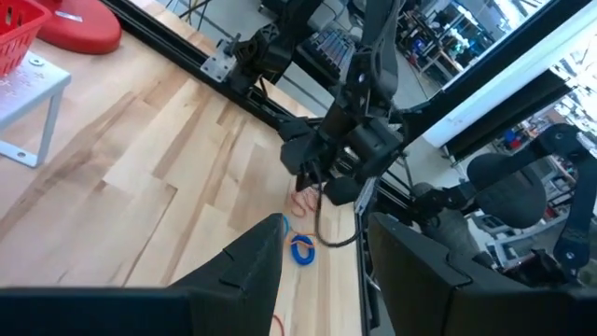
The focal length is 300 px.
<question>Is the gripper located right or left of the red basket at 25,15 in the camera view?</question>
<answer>right</answer>
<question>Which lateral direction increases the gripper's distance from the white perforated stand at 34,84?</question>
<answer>right</answer>
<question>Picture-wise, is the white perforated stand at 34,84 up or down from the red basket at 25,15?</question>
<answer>down</answer>
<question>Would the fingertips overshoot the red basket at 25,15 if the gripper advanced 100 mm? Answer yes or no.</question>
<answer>No</answer>
